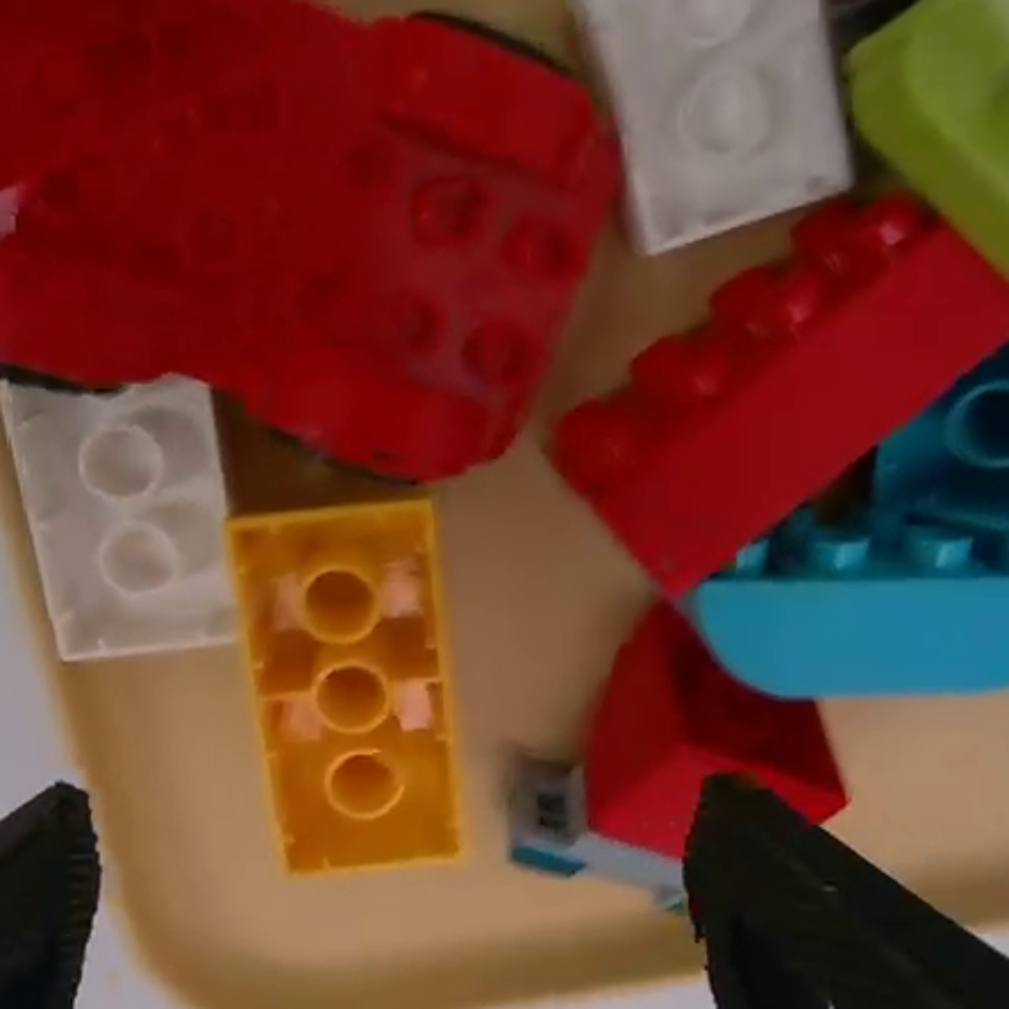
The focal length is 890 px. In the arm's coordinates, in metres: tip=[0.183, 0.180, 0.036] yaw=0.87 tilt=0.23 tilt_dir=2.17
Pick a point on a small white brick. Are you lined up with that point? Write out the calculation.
Small white brick: pixel (707, 42)
Spot straight below the gripper: (377, 654)
Offset right in the picture ≈ 0.049 m
Offset up in the picture ≈ 0.091 m
Picture right, in the arm's axes = (cos(yaw), sin(yaw)) = (cos(0.87), sin(0.87)) = (0.645, 0.764)
Picture up, in the arm's axes = (-sin(yaw), cos(yaw)) = (-0.764, 0.645)
Move = offset right × picture right + offset up × picture up = 0.049 × (0.645, 0.764) + 0.091 × (-0.764, 0.645) = (-0.038, 0.096) m
Target = tip + move = (0.183, 0.180) + (-0.038, 0.096) = (0.145, 0.276) m
Length of the move = √((-0.038)² + 0.096²) = 0.103 m
Lined up (within 0.02 m)? 0.103 ≥ 0.02, so no
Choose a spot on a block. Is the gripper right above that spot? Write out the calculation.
Block: pixel (823, 348)
Spot straight below the gripper: (377, 654)
Offset right in the picture ≈ 0.062 m
Offset up in the picture ≈ 0.049 m
Picture right, in the arm's axes = (cos(yaw), sin(yaw)) = (cos(0.87), sin(0.87)) = (0.645, 0.764)
Picture up, in the arm's axes = (-sin(yaw), cos(yaw)) = (-0.764, 0.645)
Move = offset right × picture right + offset up × picture up = 0.062 × (0.645, 0.764) + 0.049 × (-0.764, 0.645) = (0.003, 0.079) m
Target = tip + move = (0.183, 0.180) + (0.003, 0.079) = (0.186, 0.259) m
Length of the move = √(0.003² + 0.079²) = 0.079 m
Lined up (within 0.02 m)? 0.079 ≥ 0.02, so no
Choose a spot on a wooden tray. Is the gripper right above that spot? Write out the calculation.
Wooden tray: pixel (976, 805)
Spot straight below the gripper: (377, 654)
Offset right in the picture ≈ 0.123 m
Offset up in the picture ≈ -0.047 m
Picture right, in the arm's axes = (cos(yaw), sin(yaw)) = (cos(0.87), sin(0.87)) = (0.645, 0.764)
Picture up, in the arm's axes = (-sin(yaw), cos(yaw)) = (-0.764, 0.645)
Move = offset right × picture right + offset up × picture up = 0.123 × (0.645, 0.764) + (-0.047) × (-0.764, 0.645) = (0.115, 0.064) m
Target = tip + move = (0.183, 0.180) + (0.115, 0.064) = (0.298, 0.244) m
Length of the move = √(0.115² + 0.064²) = 0.132 m
Lined up (within 0.02 m)? 0.132 ≥ 0.02, so no
